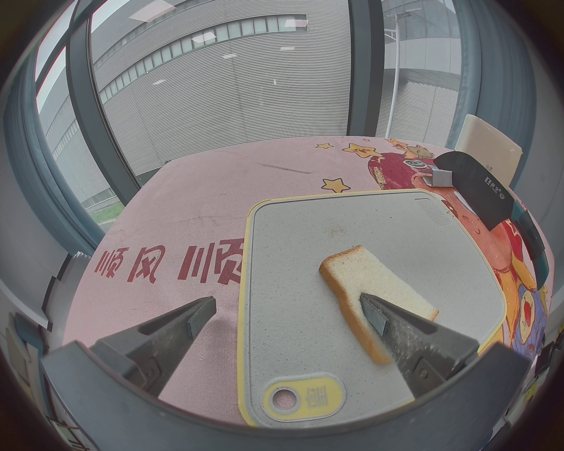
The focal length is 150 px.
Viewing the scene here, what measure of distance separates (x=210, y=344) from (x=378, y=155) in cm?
36.6

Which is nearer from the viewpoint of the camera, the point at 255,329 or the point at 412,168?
the point at 255,329

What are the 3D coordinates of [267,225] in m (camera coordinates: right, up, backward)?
(-0.016, -0.001, -0.159)

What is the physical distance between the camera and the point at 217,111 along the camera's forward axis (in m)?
0.601

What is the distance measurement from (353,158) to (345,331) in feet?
0.870

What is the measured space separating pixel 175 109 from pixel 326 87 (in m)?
0.725

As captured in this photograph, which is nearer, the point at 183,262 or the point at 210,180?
the point at 183,262

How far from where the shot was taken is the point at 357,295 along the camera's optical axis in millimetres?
85

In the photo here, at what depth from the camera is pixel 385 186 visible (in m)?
0.198

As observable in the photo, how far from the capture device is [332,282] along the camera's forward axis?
96 mm

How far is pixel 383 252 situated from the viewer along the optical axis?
11.9 cm

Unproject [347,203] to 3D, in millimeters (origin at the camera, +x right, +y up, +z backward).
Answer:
(77, 25, -175)

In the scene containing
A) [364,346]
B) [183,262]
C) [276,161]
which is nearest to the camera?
[364,346]

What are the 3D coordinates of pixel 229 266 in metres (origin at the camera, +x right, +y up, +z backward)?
(-0.046, -0.037, -0.128)

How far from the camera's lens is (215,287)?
11.3cm

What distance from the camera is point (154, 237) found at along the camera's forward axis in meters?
0.163

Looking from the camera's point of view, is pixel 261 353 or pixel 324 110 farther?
pixel 324 110

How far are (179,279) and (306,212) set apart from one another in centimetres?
14.2

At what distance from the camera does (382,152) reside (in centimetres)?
27.0

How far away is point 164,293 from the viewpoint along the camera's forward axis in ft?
0.357

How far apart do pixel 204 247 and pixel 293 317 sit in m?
0.109

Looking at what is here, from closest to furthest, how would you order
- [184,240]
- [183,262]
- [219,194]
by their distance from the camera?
[183,262]
[184,240]
[219,194]

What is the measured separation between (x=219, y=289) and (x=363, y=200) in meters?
0.181
